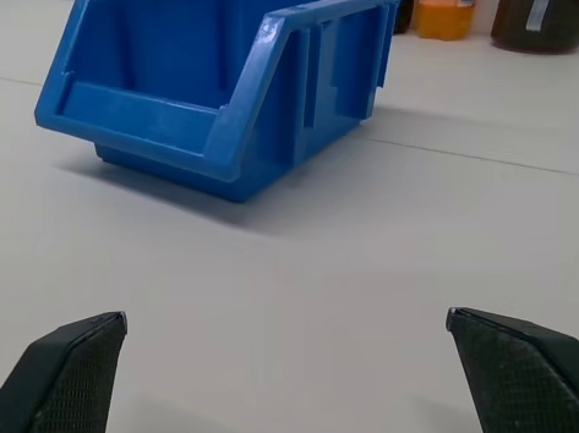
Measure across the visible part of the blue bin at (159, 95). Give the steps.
True size ≈ 19.3 cm
Endpoints: (41, 95), (373, 95)
Size in the image = 373 - 41 = 332 px
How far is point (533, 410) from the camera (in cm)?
7.4
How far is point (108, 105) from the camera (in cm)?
23.2
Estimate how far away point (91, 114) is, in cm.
23.7
